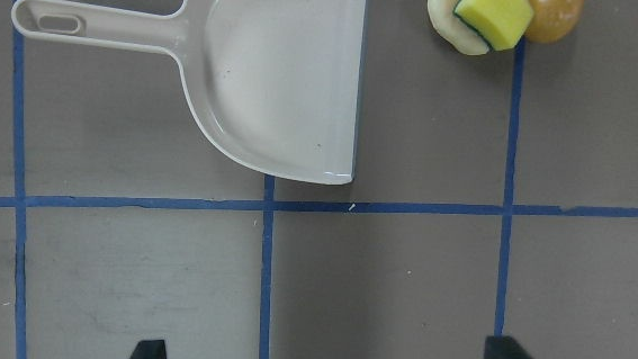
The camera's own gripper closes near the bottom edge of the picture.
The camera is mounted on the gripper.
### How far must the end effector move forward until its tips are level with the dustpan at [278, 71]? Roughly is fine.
14in

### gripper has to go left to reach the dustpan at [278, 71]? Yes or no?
yes

